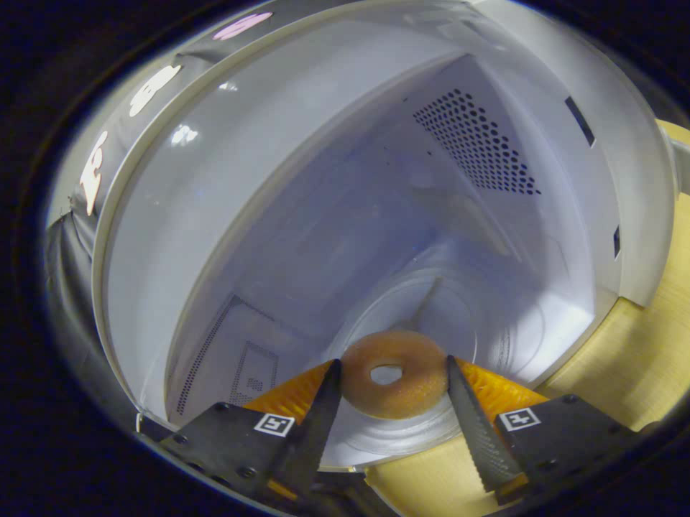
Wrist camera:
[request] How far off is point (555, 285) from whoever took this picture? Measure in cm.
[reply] About 10.3cm
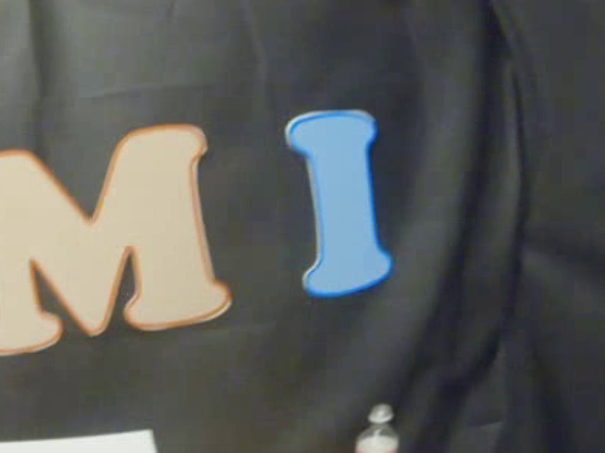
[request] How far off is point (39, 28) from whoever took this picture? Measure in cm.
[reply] About 59.0cm
